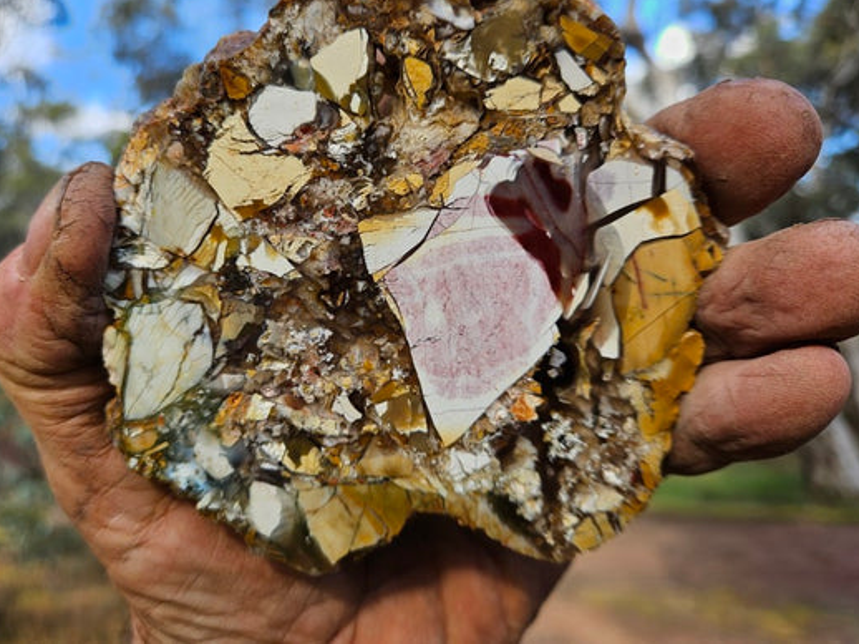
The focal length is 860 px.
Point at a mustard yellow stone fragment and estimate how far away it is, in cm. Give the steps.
Location: (655, 299)
Edges: (634, 370), (674, 238)
Size in the image = sqrt((674 - 634)**2 + (370 - 238)**2) = 138 px
True size ~ 2.5 cm
Distance = focal length * true size / size in the image = 860 * 2.5 / 138 = 15.6 cm
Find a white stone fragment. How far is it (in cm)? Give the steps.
Location: (471, 306)
Edges: (451, 442), (491, 160)
Size in the image = sqrt((491 - 451)**2 + (442 - 160)**2) = 285 px
True size ~ 4.8 cm
Distance = focal length * true size / size in the image = 860 * 4.8 / 285 = 14.5 cm
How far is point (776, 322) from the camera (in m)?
0.15
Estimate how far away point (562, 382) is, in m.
0.15
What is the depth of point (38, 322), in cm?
14.1
